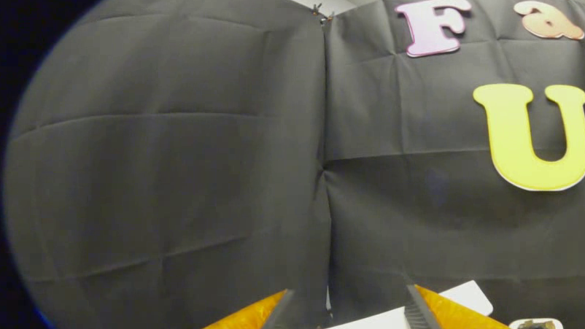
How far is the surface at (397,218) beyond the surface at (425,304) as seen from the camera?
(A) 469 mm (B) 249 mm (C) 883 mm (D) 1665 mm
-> A
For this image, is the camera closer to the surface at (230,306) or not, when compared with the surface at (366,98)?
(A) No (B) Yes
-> B
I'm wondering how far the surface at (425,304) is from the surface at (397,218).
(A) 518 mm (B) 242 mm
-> A
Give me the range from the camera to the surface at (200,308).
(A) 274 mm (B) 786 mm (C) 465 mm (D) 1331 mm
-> C
